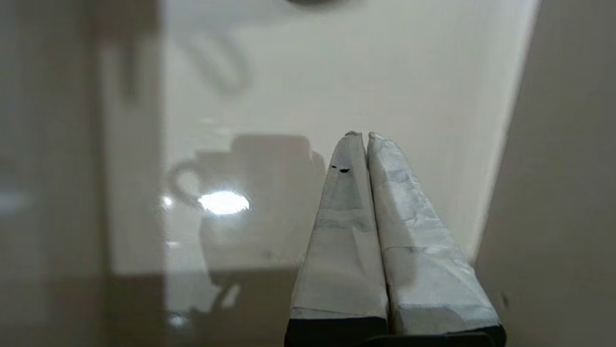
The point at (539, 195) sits 27.3 centimetres from the camera.
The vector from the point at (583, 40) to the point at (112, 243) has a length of 32.5 centimetres.
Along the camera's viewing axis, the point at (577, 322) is 24.1 centimetres out.
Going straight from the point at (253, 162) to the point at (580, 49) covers 22.1 centimetres.
